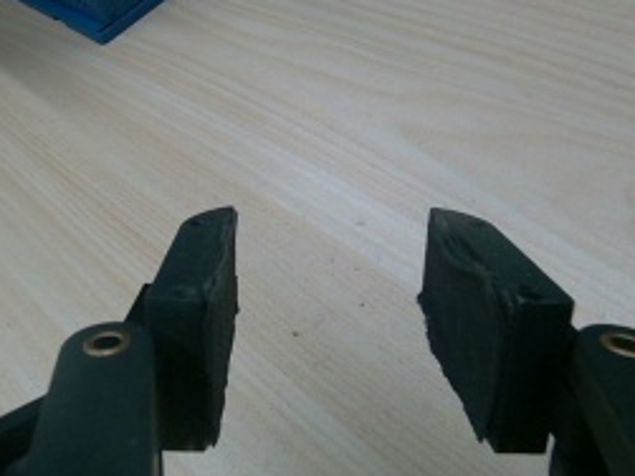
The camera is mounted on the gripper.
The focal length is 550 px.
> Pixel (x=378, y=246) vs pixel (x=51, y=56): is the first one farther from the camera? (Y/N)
N
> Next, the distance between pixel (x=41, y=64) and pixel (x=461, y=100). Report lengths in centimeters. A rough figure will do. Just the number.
21
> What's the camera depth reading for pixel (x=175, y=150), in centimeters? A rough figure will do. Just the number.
22
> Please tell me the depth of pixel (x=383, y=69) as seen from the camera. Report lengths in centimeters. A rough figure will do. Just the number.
23
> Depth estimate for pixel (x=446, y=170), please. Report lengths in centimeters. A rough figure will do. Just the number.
19
